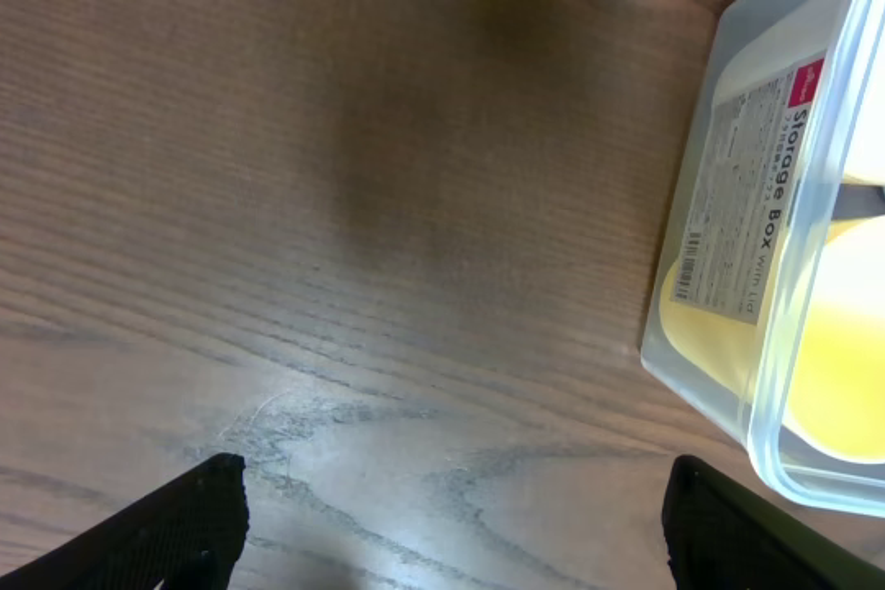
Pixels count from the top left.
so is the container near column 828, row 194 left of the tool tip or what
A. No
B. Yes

A. No

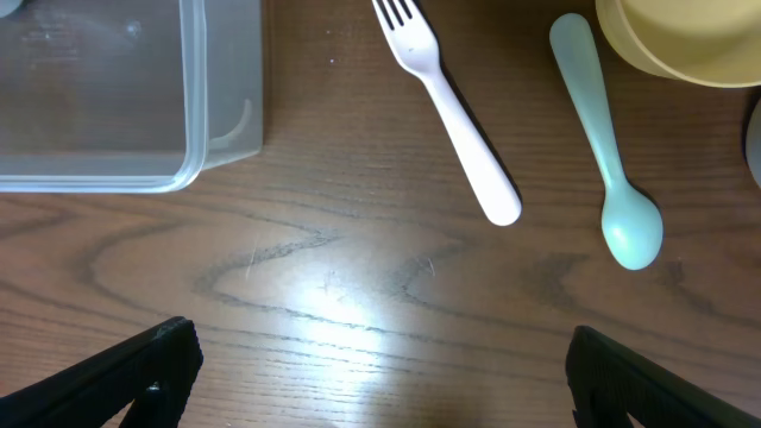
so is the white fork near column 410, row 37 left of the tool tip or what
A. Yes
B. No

B. No

